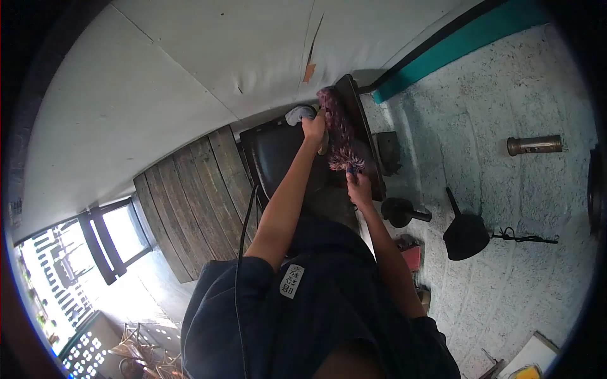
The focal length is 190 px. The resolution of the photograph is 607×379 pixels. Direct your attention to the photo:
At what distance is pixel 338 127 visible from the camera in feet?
1.979

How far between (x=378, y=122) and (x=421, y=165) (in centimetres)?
33.3

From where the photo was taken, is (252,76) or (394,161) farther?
(394,161)

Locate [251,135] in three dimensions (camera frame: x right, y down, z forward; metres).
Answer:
(-0.287, -0.297, 0.955)

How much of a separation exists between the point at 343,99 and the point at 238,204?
58.8 centimetres

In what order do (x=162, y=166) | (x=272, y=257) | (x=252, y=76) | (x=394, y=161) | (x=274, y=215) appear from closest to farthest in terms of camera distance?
(x=272, y=257)
(x=274, y=215)
(x=252, y=76)
(x=162, y=166)
(x=394, y=161)

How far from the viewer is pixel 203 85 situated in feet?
1.124

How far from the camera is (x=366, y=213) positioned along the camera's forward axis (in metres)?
0.486

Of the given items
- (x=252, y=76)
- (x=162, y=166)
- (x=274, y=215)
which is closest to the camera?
(x=274, y=215)

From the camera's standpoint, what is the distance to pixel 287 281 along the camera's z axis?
0.279 meters

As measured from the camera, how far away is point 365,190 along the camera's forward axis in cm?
51.1

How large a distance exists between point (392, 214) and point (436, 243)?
0.941 ft

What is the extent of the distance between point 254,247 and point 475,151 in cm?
68.5

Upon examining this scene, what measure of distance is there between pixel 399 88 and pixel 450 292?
1.014 m

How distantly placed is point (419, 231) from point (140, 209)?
1801 millimetres

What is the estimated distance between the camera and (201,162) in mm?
727

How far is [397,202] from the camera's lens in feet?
3.111

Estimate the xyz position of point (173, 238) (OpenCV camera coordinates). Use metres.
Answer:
(-0.637, 0.220, 0.749)

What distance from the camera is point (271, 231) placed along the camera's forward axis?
1.116 feet

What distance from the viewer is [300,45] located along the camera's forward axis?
1.107 ft

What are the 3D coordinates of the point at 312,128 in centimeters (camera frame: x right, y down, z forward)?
(1.4, -16.4, 48.1)

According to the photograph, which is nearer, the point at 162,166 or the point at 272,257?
the point at 272,257
